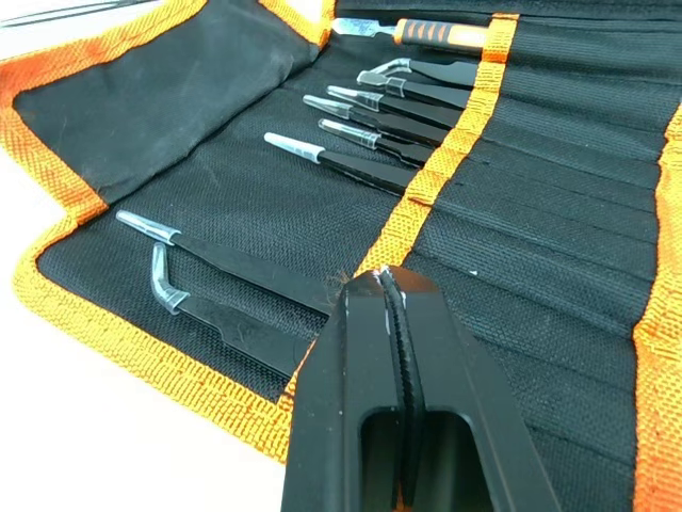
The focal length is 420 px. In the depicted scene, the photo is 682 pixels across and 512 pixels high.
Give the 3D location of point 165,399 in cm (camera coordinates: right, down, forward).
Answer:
(-4.0, 3.3, 9.5)

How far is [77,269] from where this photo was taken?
11.9cm

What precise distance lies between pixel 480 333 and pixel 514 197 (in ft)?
0.165

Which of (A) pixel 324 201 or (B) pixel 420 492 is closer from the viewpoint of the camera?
(B) pixel 420 492

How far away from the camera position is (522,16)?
171mm

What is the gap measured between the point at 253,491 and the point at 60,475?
0.041 m

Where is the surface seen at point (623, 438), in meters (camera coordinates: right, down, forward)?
(0.058, 0.038, 0.084)

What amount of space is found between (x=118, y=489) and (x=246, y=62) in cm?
17.1

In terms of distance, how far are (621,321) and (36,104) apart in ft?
0.636

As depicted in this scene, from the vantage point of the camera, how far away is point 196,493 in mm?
82

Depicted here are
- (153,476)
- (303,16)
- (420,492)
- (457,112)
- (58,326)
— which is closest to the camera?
(420,492)

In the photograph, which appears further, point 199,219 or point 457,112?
point 457,112

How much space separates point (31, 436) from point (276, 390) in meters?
0.053

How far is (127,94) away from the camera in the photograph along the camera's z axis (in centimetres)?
16.4

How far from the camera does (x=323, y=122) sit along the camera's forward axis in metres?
0.168

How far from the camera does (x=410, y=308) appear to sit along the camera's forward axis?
73 millimetres

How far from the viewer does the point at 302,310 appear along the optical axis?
110 millimetres

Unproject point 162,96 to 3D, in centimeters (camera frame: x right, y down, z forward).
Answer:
(-7.3, -6.4, 16.9)

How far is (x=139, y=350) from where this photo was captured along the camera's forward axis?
0.102m

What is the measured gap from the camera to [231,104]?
17.7 centimetres

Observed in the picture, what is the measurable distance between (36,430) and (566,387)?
116mm

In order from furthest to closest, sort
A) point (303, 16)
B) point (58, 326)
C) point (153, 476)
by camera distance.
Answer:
point (303, 16) → point (58, 326) → point (153, 476)

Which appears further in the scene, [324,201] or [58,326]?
[324,201]
